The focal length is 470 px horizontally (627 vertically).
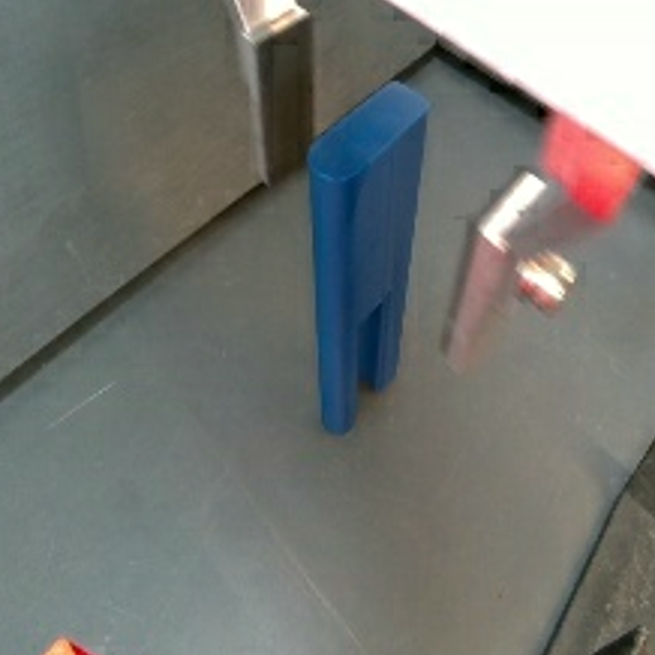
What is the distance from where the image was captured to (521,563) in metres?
0.17

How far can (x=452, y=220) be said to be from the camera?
0.846 ft

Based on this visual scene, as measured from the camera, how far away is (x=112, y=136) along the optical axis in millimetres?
225

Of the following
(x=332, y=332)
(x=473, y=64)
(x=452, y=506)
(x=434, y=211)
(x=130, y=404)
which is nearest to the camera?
(x=332, y=332)

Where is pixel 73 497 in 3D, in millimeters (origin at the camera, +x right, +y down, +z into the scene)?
(-102, 51, 188)

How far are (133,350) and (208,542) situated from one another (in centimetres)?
8.2

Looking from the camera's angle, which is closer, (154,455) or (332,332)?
(332,332)

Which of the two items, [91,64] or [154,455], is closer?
[154,455]

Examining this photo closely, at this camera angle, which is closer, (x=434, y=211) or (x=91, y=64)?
(x=91, y=64)

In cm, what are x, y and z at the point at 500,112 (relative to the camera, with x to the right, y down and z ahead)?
(11.2, -10.5, 30.4)

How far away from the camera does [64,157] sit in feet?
0.70

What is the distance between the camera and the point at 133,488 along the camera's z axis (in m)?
0.19

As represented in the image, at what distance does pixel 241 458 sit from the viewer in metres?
0.19

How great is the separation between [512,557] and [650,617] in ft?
0.15

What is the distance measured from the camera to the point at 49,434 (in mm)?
201

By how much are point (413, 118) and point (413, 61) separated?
211mm

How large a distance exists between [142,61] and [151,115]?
0.02 meters

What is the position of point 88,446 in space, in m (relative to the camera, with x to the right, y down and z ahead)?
(-0.101, 0.038, 0.198)

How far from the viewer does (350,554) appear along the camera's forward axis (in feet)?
0.57

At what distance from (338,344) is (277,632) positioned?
79mm

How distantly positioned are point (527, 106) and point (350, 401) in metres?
0.21

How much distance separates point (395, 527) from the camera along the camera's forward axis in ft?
0.59

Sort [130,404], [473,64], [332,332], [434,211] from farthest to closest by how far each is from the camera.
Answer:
[473,64]
[434,211]
[130,404]
[332,332]
